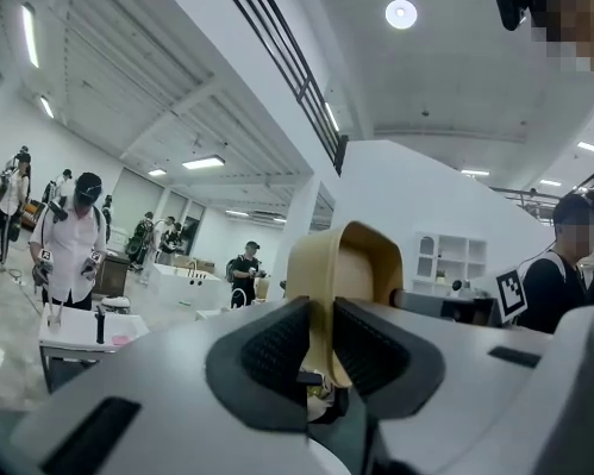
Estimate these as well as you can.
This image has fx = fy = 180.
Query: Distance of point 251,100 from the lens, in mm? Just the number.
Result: 1189
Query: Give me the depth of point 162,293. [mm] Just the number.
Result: 3002
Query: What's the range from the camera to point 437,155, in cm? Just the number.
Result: 453.0
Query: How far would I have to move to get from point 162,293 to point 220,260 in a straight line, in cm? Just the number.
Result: 272.5
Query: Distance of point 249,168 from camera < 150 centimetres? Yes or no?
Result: no
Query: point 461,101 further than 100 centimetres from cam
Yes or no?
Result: yes
